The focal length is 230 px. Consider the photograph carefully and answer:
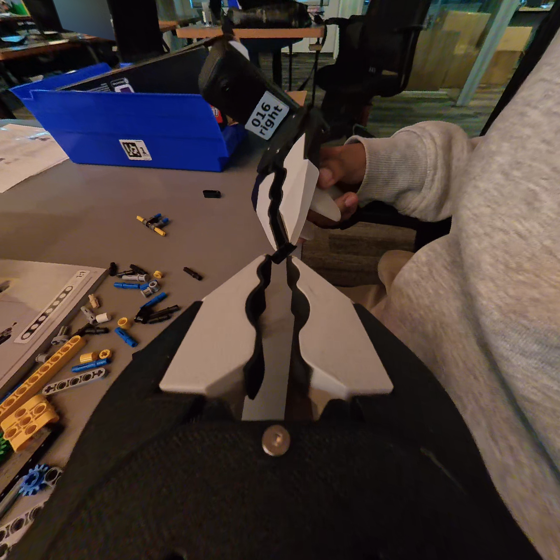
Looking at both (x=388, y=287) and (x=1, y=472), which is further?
(x=388, y=287)

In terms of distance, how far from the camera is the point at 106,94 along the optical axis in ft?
0.984

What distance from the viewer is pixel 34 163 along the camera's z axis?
40.3cm

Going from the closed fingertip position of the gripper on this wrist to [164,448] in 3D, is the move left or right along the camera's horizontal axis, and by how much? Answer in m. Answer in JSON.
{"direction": "left", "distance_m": 0.024}

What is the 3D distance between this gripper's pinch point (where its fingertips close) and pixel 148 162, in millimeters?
357

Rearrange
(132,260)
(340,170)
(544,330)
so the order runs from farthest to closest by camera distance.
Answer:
(132,260)
(340,170)
(544,330)

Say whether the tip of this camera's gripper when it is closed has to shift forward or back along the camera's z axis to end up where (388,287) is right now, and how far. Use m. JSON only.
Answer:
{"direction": "forward", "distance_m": 0.106}

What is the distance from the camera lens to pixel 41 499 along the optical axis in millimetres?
130

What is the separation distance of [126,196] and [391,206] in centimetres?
36.0

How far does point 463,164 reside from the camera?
9.61 inches

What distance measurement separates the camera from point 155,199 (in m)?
0.328

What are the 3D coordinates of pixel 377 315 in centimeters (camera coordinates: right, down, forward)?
(7.9, 2.8, 19.0)

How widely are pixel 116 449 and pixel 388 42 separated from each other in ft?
7.705

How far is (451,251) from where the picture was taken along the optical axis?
138 millimetres

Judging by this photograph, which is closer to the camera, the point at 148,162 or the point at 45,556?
the point at 45,556

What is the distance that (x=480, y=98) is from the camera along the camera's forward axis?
121.35 inches

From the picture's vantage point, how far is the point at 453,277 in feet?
0.432

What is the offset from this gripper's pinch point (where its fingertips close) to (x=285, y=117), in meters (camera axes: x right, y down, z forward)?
(0.005, -0.149, 0.084)

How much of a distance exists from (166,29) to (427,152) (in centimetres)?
377.6

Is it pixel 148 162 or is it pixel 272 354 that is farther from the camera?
pixel 148 162

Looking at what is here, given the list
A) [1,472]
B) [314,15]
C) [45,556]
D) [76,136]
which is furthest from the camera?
[314,15]

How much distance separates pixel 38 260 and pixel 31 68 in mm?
2378

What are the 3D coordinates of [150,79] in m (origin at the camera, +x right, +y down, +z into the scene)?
(-0.183, -0.284, 0.333)

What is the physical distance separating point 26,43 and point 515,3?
14.458 ft

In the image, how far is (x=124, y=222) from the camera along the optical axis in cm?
29.4

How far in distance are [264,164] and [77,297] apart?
0.215 m

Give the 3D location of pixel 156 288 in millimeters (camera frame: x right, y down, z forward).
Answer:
(-116, 8, 221)
